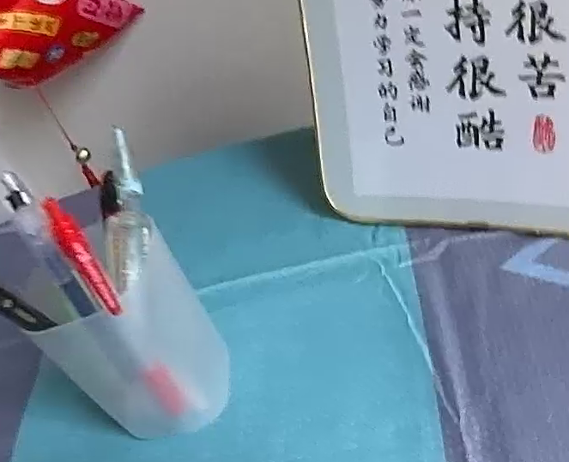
Comparing the surface at x=533, y=104 with the surface at x=206, y=231, the nearer to the camera is the surface at x=533, y=104.
Measured from the camera, the farther of the surface at x=176, y=61 and the surface at x=248, y=381 is the surface at x=176, y=61.
In camera coordinates, the surface at x=311, y=314 has a depth of 0.288 m.
